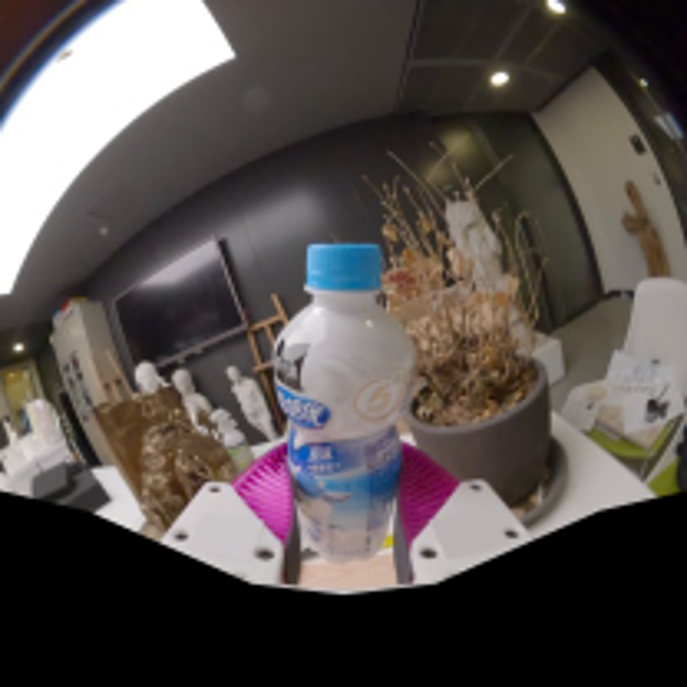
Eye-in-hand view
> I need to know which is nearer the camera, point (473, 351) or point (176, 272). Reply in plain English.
In the comparison between point (473, 351) and point (176, 272), the closer to the camera is point (473, 351).
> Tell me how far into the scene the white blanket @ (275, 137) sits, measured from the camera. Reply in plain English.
I'd need a view that shows the white blanket, and this one doesn't.
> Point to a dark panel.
(180, 305)
